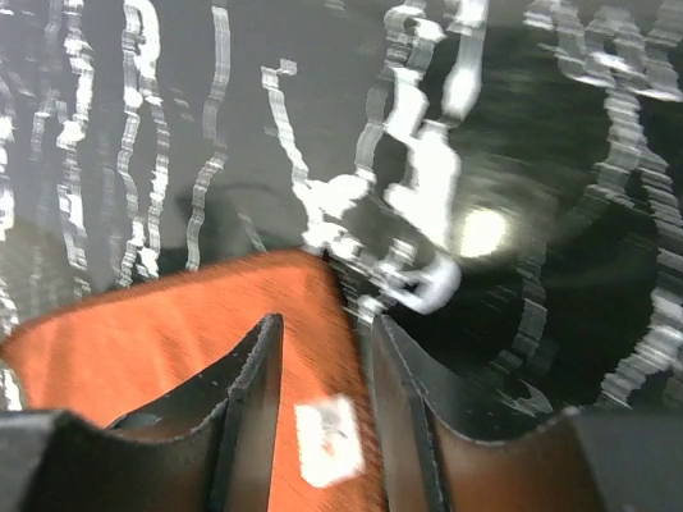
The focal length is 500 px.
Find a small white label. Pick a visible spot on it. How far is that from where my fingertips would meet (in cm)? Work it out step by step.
Where the fingertips would meet: at (326, 327), depth ≈ 14.9 cm
Small white label: at (331, 457), depth ≈ 16.9 cm
Forward = object depth - fingertip depth = 16.9 - 14.9 = 2.0 cm
Right of the fingertips ≈ 0.2 cm
Down from the fingertips ≈ 4.7 cm
Total distance = √(forward² + right² + down²) = √(2.0² + 0.2² + 4.7²) = 5.1 cm
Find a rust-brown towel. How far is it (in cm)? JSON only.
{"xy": [101, 357], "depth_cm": 26.3}
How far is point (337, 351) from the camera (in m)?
0.162
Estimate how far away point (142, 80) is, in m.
0.204
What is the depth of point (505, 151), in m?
0.122
